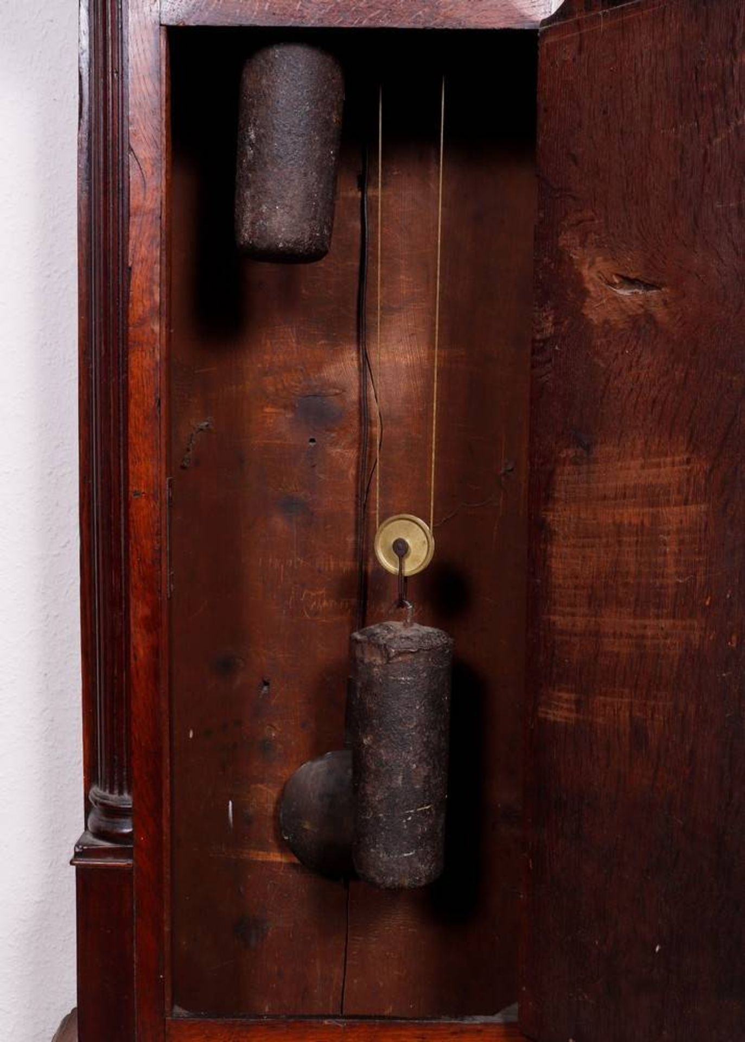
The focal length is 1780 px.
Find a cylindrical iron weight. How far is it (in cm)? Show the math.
Pixel: (400, 751)
Opposite edges: (398, 887), (402, 624)
Span in pixels = √((402 - 398)² + (887 - 624)²) = 263 px
Physical span ≈ 20.0 cm
Depth = focal length × physical span / span in pixels = 1780 × 20.0 / 263 = 135.4 cm
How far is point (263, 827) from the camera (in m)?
1.554
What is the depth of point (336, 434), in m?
1.540
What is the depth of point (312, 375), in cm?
153.4
